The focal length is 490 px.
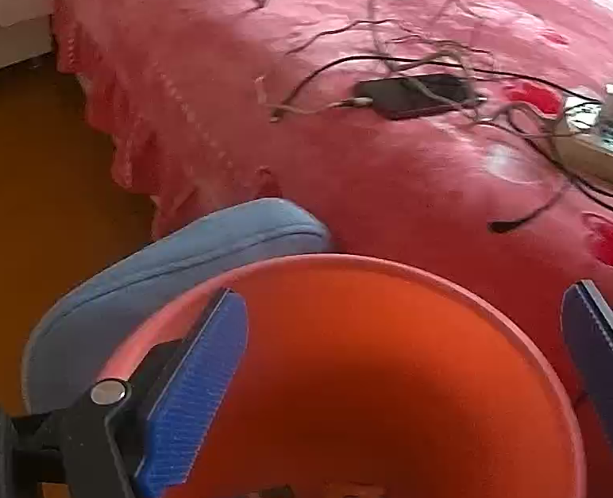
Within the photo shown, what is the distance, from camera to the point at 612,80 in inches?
21.91

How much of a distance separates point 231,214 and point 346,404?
5.80 inches

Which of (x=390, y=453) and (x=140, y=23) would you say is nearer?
(x=390, y=453)

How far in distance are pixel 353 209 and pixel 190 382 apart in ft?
1.01

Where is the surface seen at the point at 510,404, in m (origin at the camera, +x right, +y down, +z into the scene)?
(0.105, 0.089, 0.240)

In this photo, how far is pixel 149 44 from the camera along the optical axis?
615 mm

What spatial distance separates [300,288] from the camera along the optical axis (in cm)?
26.2

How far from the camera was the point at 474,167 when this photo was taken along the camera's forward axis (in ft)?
1.22

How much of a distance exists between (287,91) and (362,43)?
0.14 meters

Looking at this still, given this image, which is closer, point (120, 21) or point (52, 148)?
point (120, 21)

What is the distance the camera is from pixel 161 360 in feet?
0.31

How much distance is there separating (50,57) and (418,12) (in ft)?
4.07

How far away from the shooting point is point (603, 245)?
304 mm

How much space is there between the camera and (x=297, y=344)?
28.8 cm

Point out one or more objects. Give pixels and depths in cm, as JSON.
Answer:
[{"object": "pink bed", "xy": [411, 27], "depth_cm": 60.3}, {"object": "phone", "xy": [419, 94], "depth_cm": 45.6}, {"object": "orange bin", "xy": [379, 329], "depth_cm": 28.1}]

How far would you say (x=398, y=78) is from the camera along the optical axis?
1.554 feet

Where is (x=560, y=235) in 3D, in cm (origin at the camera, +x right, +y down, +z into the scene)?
(17.9, -0.5, 31.3)

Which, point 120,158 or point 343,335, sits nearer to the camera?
point 343,335
